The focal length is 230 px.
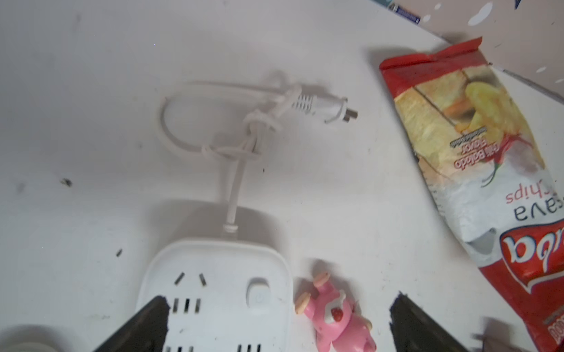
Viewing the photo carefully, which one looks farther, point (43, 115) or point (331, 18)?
point (331, 18)

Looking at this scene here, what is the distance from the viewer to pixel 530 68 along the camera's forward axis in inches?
14.28

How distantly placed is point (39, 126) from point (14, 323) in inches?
4.55

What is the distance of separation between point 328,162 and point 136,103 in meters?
0.17

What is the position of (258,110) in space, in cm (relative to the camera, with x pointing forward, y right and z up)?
(20.5, -2.1, 5.4)

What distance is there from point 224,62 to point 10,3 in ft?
0.48

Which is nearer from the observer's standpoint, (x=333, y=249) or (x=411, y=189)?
(x=333, y=249)

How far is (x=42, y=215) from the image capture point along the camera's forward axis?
147mm

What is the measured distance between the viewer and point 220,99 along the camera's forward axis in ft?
0.64

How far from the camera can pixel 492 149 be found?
0.710 feet

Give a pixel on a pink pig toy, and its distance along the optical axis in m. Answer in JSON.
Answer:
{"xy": [335, 323], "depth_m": 0.172}

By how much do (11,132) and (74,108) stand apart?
3.8 centimetres

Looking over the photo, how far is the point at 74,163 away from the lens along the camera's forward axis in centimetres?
15.7

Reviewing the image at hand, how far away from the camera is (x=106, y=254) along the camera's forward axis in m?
0.15

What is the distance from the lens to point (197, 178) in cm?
18.1

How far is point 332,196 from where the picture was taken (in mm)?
217

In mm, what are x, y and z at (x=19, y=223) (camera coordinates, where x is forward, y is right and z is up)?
(143, -166, -28)

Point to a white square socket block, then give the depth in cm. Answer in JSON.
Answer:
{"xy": [214, 305], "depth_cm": 15.2}

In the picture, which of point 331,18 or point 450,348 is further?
point 331,18
